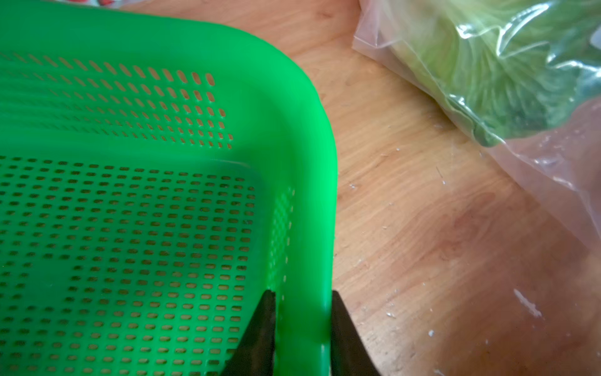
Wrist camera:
### How far ahead of your fingertips is the cabbage at (505, 59), counting only the way the gripper faces (inches)?
3.8 inches

### Looking at the image, how far left or right of the fingertips is the cabbage at (505, 59) (inches)?
Right: 5.3 inches

